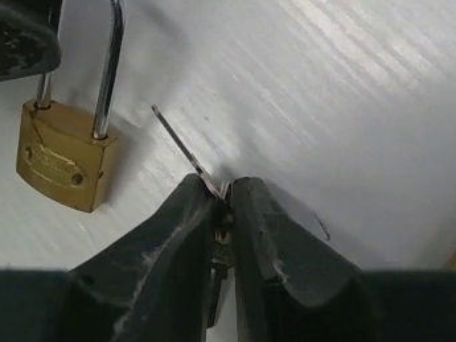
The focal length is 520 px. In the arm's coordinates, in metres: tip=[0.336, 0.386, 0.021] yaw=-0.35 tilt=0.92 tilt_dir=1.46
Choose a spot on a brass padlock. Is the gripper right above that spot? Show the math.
Brass padlock: at (66, 144)
Going straight down, the gripper lands at: (225, 185)
Offset right in the picture ≈ -0.048 m
Offset up in the picture ≈ 0.011 m
Picture right, in the arm's axes = (cos(yaw), sin(yaw)) = (cos(-0.35), sin(-0.35)) = (0.939, -0.343)
Picture up, in the arm's axes = (-sin(yaw), cos(yaw)) = (0.343, 0.939)
Move = offset right · picture right + offset up · picture up = -0.048 · (0.939, -0.343) + 0.011 · (0.343, 0.939) = (-0.041, 0.027) m
Goal = tip + move = (0.336, 0.386) + (-0.041, 0.027) = (0.295, 0.413) m
Length of the move = √((-0.041)² + 0.027²) = 0.049 m
Lined up (within 0.02 m)? 0.049 ≥ 0.02, so no
